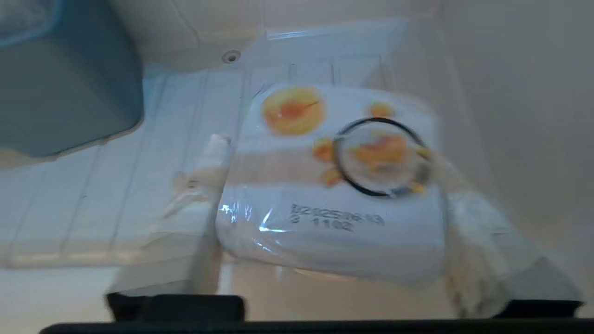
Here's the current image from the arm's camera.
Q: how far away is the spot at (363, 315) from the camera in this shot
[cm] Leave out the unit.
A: 12.9
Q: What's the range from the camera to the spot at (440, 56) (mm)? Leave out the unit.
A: 183
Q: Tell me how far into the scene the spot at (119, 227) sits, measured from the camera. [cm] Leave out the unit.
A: 16.7
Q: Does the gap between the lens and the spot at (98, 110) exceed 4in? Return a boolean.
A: true
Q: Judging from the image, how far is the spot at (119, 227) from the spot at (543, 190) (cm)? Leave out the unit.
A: 19.9
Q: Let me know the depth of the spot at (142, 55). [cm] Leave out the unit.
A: 21.7
